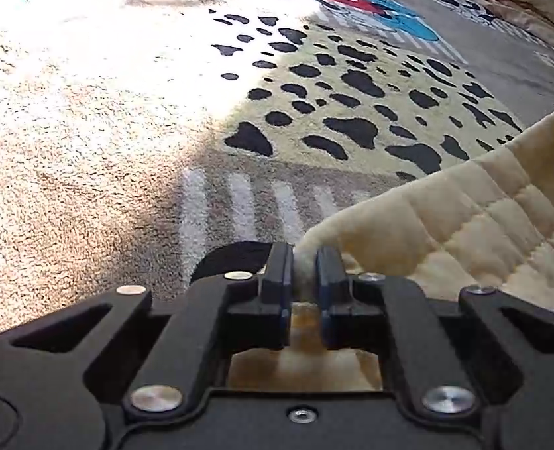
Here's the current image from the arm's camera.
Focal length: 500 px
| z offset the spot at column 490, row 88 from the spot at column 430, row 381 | 435 millimeters. |
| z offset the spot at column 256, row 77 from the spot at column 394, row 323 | 273 millimeters. |
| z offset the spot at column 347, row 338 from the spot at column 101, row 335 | 25 millimeters. |
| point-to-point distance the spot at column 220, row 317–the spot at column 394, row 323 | 32 millimeters. |
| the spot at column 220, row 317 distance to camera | 92 millimeters. |
